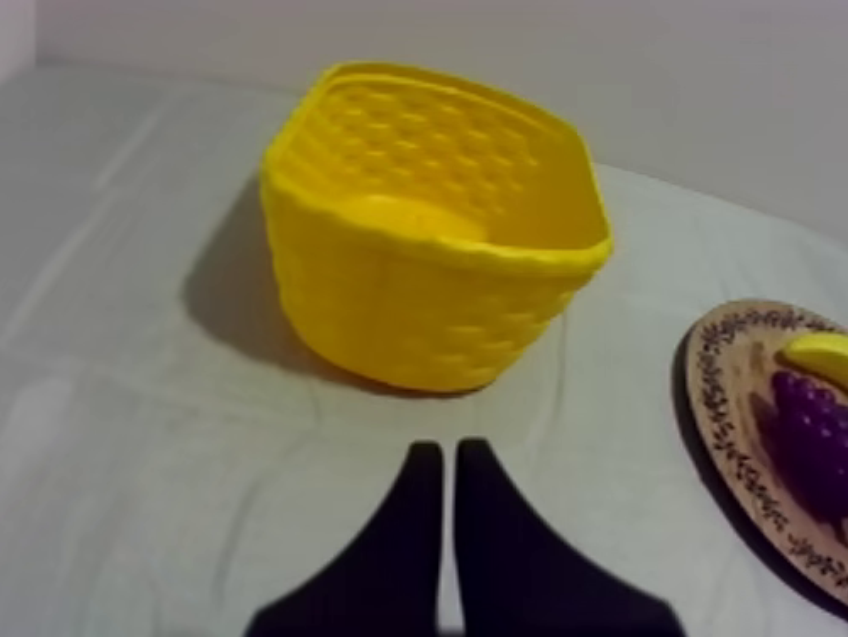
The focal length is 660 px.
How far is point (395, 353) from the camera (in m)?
0.354
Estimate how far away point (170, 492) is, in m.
0.293
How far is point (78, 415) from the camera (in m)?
0.309
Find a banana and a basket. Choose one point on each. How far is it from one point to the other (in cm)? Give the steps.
Banana: pixel (835, 356), depth ~ 48.2 cm
Basket: pixel (491, 222), depth ~ 51.7 cm
Difference across the image ~ 31.3 cm
Depth difference = 51.7 - 48.2 = 3.5 cm
Distance = sqrt(difference across the image**2 + depth difference**2) = sqrt(31.3**2 + 3.5**2) = 31.5 cm
